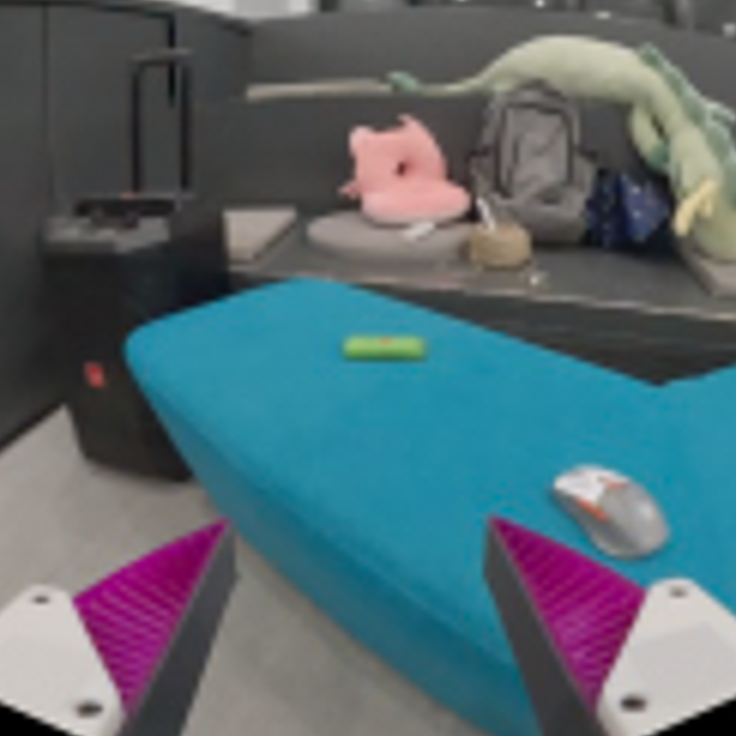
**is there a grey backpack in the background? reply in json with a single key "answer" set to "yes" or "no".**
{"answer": "yes"}

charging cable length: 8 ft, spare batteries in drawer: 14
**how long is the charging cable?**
the charging cable is 8 ft long.

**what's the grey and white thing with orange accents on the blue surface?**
it's a computer mouse.

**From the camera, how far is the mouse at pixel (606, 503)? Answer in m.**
0.419

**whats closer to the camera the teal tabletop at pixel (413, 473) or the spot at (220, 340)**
teal tabletop at pixel (413, 473)

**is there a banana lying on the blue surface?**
no, there's no banana on the blue surface.

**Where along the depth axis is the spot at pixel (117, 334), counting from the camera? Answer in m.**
0.899

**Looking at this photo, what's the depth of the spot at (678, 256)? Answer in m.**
1.278

